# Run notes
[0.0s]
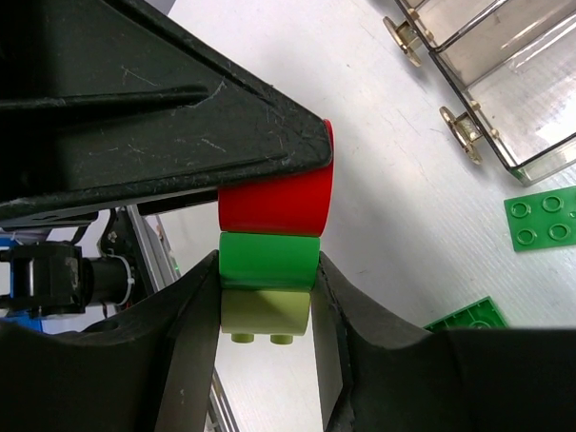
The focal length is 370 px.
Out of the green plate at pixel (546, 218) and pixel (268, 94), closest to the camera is pixel (268, 94).
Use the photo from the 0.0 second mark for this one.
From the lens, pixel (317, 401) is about thirty-one centimetres away.
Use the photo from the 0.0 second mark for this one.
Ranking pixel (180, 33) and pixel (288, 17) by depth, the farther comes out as pixel (288, 17).
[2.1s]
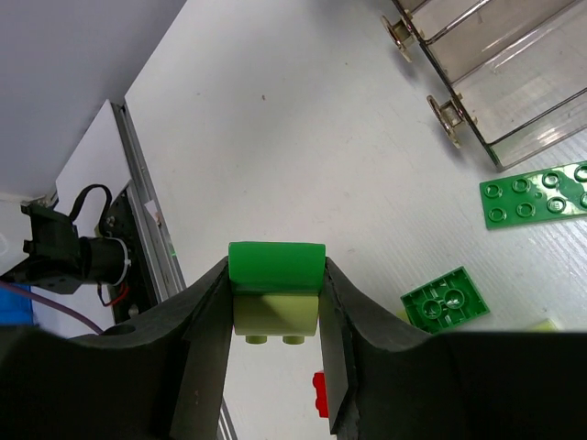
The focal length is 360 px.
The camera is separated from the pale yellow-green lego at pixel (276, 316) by thirteen centimetres.
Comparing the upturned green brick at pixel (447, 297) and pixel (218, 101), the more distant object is pixel (218, 101).
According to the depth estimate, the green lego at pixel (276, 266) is twelve centimetres from the camera.
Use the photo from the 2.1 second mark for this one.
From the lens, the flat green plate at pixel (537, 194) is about twenty-two centimetres away.
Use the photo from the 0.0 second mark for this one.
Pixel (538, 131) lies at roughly twenty-two centimetres from the camera.
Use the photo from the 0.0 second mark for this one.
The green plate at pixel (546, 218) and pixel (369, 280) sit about twelve centimetres from each other.
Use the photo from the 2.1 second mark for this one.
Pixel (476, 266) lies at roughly twenty-four centimetres from the camera.
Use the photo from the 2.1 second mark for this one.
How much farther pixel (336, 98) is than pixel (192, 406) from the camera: twenty-five centimetres.
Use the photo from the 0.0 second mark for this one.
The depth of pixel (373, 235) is twenty-nine centimetres.
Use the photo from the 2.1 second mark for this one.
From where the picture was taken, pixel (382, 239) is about twenty-nine centimetres away.
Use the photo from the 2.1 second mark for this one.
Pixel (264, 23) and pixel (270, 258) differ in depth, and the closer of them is pixel (270, 258).
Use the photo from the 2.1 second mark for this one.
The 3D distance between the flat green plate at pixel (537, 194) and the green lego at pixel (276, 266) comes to nineteen centimetres.
